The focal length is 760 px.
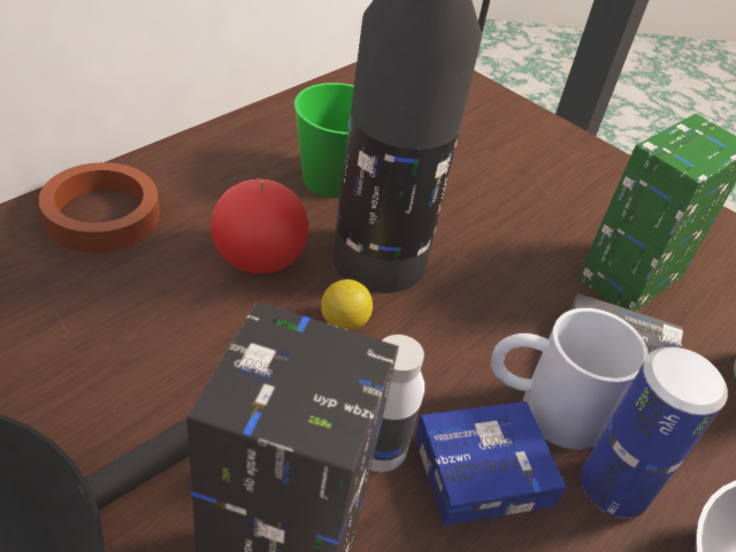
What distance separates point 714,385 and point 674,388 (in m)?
0.03

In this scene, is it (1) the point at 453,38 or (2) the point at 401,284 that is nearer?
(1) the point at 453,38

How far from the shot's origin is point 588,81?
157.3cm

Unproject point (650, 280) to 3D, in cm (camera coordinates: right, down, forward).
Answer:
(25.0, 0.4, 66.6)

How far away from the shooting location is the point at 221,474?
1.110 feet

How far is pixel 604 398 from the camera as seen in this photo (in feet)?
1.76

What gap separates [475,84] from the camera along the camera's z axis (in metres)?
0.97

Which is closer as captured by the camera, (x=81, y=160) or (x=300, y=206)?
(x=300, y=206)

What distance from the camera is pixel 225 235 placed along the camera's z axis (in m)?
0.63

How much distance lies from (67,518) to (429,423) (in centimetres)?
24.5

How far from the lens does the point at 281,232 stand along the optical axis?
0.63 m

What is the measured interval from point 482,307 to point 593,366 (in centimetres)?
11.7

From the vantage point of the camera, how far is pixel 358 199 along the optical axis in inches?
24.43

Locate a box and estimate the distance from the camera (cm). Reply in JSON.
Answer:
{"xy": [662, 211], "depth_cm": 62.3}

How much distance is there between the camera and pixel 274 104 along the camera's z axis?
87.9 centimetres

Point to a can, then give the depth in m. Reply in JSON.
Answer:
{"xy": [652, 430], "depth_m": 0.473}

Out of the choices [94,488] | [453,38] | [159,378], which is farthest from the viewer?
[159,378]

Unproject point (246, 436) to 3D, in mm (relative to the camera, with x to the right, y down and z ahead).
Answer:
(-50, 66, 313)
